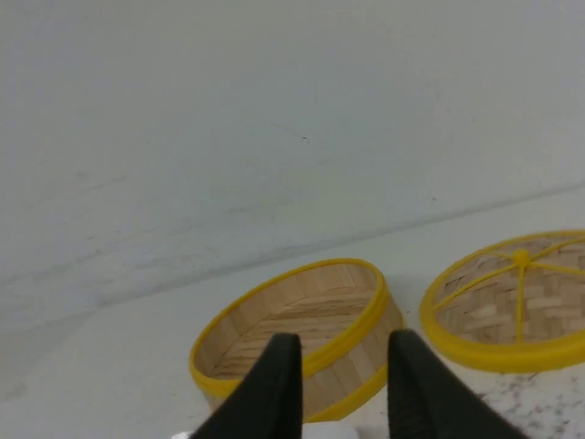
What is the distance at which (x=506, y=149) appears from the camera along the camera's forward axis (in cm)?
75.7

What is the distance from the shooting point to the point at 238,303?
2.235 ft

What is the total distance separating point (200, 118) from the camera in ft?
3.04

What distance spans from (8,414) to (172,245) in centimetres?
38.6

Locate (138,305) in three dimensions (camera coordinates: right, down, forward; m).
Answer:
(-0.289, 0.162, 1.056)

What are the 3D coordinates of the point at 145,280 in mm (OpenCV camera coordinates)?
(-299, 126, 1145)

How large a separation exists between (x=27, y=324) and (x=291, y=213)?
0.80 m

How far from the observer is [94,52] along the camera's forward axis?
941 millimetres

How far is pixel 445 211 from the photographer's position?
83.1 cm

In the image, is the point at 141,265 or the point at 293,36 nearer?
the point at 293,36

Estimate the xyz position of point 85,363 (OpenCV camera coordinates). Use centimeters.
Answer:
(-33.0, 22.9, 89.7)

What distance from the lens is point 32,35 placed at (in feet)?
3.19

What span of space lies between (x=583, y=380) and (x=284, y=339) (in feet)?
1.27

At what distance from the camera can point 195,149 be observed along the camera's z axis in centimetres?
95.5

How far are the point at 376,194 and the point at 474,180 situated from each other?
15.0 centimetres

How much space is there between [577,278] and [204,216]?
0.68 m

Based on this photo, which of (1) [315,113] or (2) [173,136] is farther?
(2) [173,136]

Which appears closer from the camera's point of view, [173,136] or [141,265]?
[173,136]

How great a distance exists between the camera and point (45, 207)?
1154mm

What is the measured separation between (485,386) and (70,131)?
868 mm

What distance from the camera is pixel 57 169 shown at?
3.592 feet

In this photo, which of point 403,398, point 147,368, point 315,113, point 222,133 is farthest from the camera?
point 222,133

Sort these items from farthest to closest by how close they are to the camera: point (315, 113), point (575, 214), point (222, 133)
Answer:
point (222, 133) > point (315, 113) > point (575, 214)
